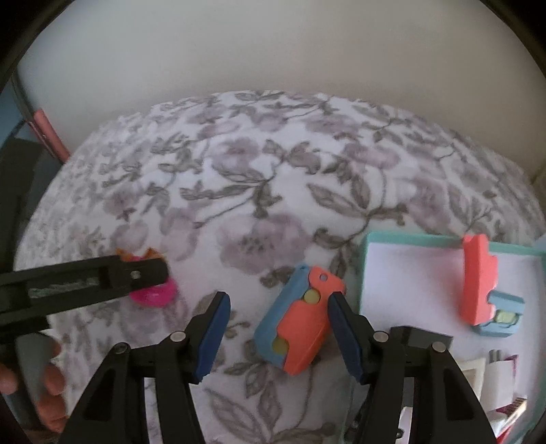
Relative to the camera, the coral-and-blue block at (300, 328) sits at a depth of 12 centimeters.
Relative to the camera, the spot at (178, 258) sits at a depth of 18 centimeters.
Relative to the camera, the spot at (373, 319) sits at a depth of 13 centimeters.
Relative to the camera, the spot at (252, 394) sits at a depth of 12 centimeters.
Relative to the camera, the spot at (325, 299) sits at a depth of 13 centimeters.
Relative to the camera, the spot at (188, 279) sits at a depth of 16 centimeters.
